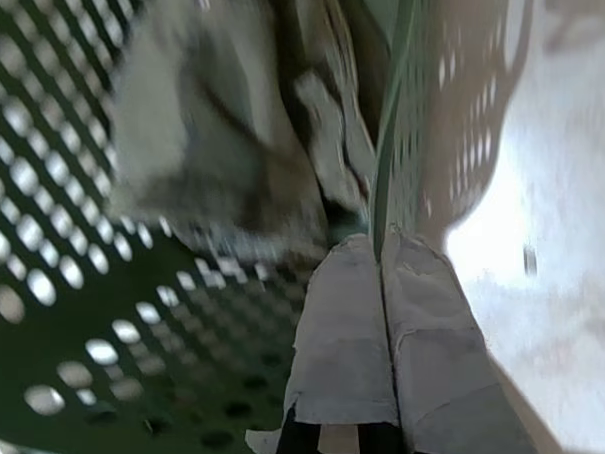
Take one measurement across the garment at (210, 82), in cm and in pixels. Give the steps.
Real span ≈ 18.0 cm
Edge pixels: (120, 75), (359, 96)
Apparent span = sqrt((359 - 120)^2 + (96 - 75)^2) = 240 px
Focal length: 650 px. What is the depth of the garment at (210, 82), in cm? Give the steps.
Depth = focal length * real span / apparent span = 650 * 18.0 / 240 = 48.8 cm
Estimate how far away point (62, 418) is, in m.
0.39
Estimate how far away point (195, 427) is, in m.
0.37
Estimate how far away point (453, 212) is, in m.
0.57
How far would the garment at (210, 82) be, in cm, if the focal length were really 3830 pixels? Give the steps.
Depth = focal length * real span / apparent span = 3830 * 18.0 / 240 = 287.2 cm
